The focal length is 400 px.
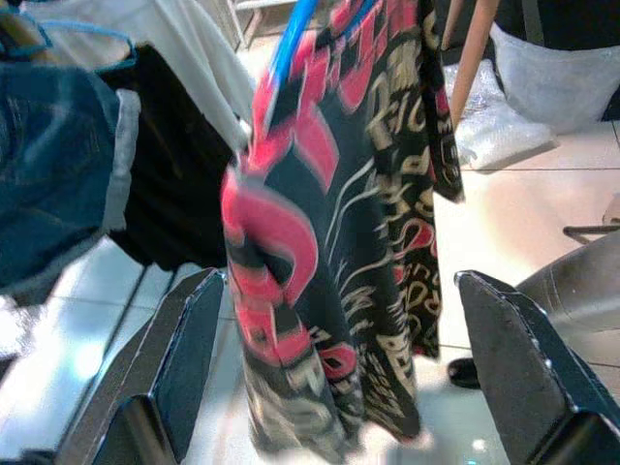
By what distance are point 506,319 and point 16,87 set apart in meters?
0.612

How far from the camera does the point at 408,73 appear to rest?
0.327 metres

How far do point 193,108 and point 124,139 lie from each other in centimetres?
16.9

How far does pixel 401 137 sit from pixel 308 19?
0.211m

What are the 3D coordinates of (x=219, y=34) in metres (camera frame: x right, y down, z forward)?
(-0.194, -0.406, 0.815)

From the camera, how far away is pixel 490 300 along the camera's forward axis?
0.307 feet

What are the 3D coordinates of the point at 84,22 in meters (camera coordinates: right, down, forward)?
(-0.391, -0.356, 0.675)

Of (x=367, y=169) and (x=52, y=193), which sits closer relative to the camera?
(x=367, y=169)

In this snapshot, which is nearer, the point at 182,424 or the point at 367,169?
the point at 182,424

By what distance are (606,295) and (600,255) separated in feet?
0.143

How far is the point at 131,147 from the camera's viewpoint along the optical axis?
23.04 inches

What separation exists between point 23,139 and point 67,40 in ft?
0.806

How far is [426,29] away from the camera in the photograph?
33.2cm

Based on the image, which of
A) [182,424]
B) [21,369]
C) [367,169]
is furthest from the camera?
[21,369]

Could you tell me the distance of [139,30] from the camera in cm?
72.9

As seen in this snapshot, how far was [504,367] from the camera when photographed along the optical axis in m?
0.086

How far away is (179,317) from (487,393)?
7.5cm

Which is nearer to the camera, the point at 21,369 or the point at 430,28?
the point at 430,28

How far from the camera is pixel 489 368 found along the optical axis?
93mm

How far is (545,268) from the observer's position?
0.505 m

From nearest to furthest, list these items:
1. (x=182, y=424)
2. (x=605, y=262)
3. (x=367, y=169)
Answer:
(x=182, y=424) < (x=367, y=169) < (x=605, y=262)

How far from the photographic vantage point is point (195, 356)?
8.3cm

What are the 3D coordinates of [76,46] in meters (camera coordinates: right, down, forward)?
(-0.406, -0.316, 0.674)
